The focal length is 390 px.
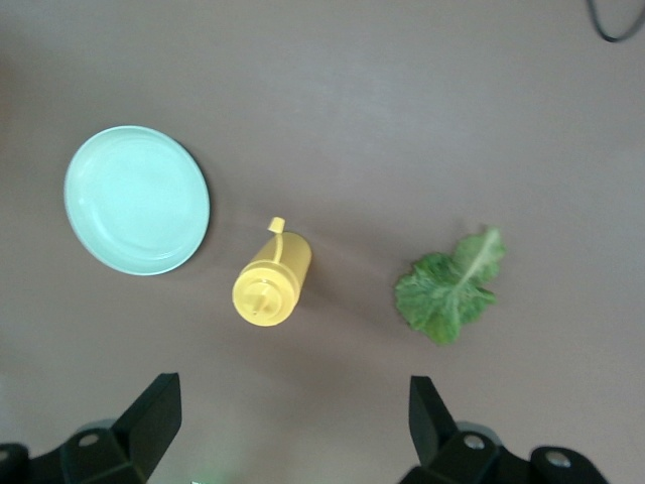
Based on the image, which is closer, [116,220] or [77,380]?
[116,220]

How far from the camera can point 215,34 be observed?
1.584ft

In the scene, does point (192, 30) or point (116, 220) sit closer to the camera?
point (192, 30)

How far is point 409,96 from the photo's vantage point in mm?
478

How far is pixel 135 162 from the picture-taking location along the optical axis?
518mm

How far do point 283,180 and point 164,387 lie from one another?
0.401 m

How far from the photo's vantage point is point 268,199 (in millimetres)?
522

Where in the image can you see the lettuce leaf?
(448, 290)

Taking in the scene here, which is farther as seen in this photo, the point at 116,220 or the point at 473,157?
the point at 116,220

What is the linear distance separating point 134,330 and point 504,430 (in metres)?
0.567

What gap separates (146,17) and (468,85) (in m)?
0.408

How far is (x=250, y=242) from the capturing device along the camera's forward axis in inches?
21.14

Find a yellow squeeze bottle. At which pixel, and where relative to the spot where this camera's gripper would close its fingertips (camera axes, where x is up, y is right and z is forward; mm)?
(270,287), offset (19, -40, 201)

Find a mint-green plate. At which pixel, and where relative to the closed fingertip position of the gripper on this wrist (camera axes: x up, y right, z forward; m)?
[136, 200], offset (0.120, -0.247, 0.367)

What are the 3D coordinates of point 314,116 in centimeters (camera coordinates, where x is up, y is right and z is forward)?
(16.1, -1.3, 49.4)

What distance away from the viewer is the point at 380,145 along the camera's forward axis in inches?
19.45

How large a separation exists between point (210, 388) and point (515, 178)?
0.525 m

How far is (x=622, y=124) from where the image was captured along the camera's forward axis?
46.4 centimetres

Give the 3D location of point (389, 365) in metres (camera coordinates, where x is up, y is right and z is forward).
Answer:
(-0.175, 0.093, 0.559)

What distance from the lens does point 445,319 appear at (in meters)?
0.519
